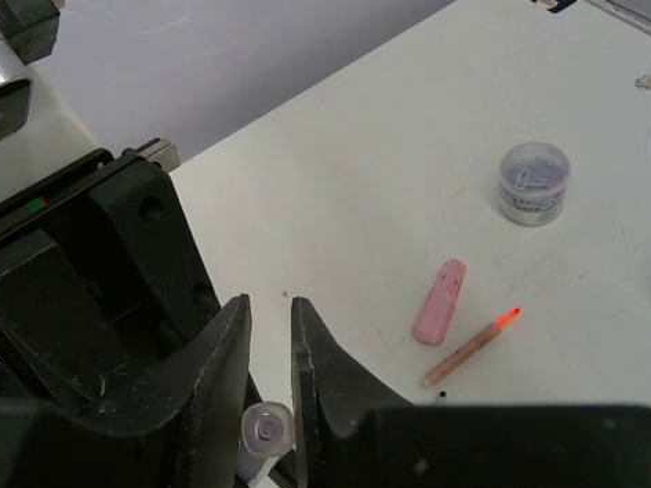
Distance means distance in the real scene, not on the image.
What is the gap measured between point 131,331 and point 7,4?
0.342ft

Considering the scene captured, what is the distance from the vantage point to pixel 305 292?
539mm

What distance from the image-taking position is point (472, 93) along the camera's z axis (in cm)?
62.8

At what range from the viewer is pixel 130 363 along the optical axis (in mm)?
156

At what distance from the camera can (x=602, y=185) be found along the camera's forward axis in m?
0.526

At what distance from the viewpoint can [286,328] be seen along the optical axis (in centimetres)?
52.3

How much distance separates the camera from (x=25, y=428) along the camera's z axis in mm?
32

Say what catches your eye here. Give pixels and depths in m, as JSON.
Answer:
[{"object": "pencil", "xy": [473, 346], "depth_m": 0.466}, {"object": "pink eraser", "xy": [439, 302], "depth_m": 0.491}]

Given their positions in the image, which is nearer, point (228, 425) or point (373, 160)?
point (228, 425)

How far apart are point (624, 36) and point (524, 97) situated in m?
0.133

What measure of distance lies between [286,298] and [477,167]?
0.240 meters

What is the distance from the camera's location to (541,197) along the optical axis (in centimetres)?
48.0

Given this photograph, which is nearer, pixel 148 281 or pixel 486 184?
pixel 148 281

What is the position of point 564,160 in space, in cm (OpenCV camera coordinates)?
(21.0, -7.3, 48.8)

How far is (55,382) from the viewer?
15.0 centimetres

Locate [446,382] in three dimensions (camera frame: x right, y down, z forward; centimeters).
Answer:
(10.1, 11.7, 46.0)

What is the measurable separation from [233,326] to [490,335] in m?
0.391

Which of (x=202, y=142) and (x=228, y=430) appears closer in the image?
(x=228, y=430)
